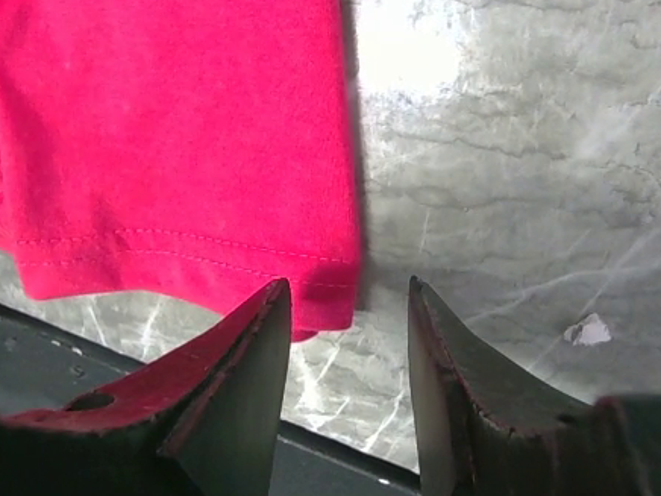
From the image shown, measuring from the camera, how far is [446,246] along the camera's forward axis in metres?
0.147

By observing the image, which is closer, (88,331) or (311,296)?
(311,296)

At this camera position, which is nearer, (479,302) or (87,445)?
(87,445)

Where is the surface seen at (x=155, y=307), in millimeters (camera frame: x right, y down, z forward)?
(-60, 20, 210)

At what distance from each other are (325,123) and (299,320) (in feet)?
0.191

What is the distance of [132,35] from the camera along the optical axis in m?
0.156

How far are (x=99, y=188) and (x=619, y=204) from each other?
146mm

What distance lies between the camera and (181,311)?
0.205 m

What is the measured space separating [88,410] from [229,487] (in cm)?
3.0

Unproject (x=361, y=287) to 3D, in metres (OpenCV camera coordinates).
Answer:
(0.009, 0.011, 0.165)

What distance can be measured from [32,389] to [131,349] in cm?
7.5

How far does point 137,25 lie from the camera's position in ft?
0.504

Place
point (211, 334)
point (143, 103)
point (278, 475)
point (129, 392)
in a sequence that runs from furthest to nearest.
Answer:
point (278, 475), point (143, 103), point (211, 334), point (129, 392)

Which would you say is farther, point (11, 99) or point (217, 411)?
point (11, 99)

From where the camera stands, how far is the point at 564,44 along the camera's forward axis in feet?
0.372

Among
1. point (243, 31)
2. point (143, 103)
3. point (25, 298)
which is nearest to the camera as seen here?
point (243, 31)

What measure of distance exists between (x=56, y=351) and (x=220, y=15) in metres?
0.168

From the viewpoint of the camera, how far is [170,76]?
0.156 metres

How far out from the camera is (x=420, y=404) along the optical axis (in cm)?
11.8

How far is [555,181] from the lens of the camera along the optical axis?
0.416 ft

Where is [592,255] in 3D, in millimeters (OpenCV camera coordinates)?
(59, 2, 131)

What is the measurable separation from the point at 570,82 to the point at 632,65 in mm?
12

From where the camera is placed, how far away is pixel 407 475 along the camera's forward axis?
0.639 feet
